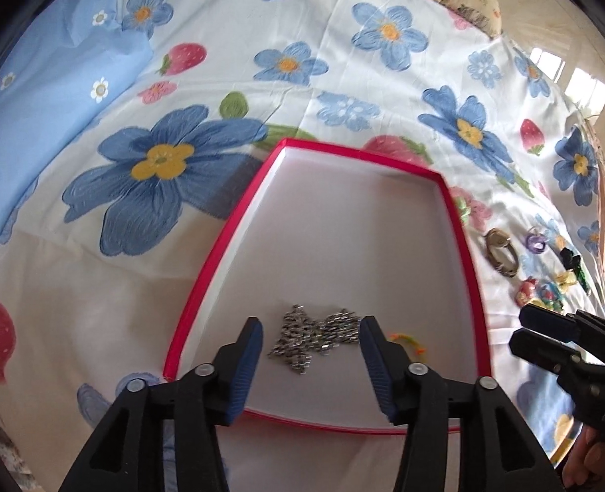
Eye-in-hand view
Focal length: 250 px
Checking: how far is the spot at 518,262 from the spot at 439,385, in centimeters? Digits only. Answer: 28.9
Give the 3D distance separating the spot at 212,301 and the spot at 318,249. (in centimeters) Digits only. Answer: 9.8
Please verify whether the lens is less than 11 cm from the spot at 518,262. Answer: nope
